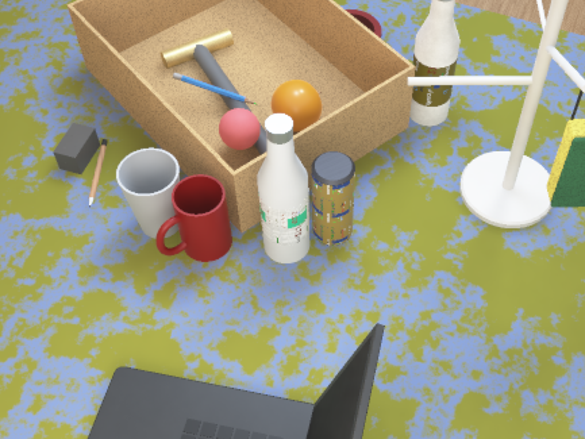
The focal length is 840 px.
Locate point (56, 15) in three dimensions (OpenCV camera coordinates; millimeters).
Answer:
(-378, -327, 1391)

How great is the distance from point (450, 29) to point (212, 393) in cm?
55.5

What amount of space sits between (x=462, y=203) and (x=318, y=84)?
0.30 metres

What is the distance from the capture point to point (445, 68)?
1138mm

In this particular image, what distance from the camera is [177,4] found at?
1.34 m

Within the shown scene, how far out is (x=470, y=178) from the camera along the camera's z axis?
3.768 ft

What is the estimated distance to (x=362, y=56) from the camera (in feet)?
4.00

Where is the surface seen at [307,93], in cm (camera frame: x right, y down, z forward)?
(2.1, -17.4, 117.3)

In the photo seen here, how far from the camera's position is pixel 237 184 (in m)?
1.04

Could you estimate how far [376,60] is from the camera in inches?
46.99

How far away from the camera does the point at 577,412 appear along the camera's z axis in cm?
95.6

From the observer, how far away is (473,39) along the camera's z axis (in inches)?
52.55

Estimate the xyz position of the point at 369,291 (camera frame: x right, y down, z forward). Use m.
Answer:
(0.098, 0.091, 1.064)

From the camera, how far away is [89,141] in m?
1.19
